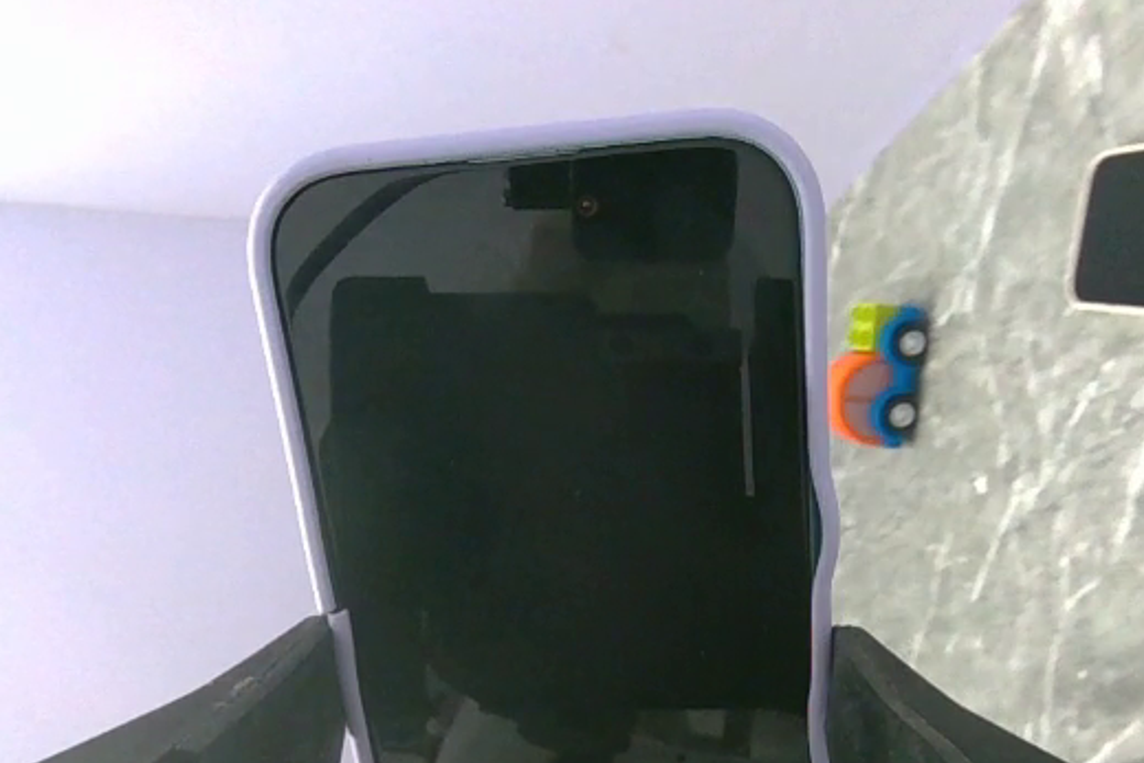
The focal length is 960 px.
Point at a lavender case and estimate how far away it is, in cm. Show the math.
Pixel: (317, 542)
Edge pixels: (323, 616), (831, 566)
Apparent size = √((831 - 323)² + (616 - 566)²) = 510 px
Physical size ≈ 7.3 cm
Distance = focal length · physical size / apparent size = 960 · 7.3 / 510 = 13.7 cm
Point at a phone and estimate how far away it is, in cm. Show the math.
Pixel: (573, 583)
Edge pixels: (322, 613), (833, 566)
Apparent size = √((833 - 322)² + (613 - 566)²) = 513 px
Physical size ≈ 7.4 cm
Distance = focal length · physical size / apparent size = 960 · 7.4 / 513 = 13.8 cm
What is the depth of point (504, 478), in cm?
13.1
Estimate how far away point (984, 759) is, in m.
0.089
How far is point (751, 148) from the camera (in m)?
0.119
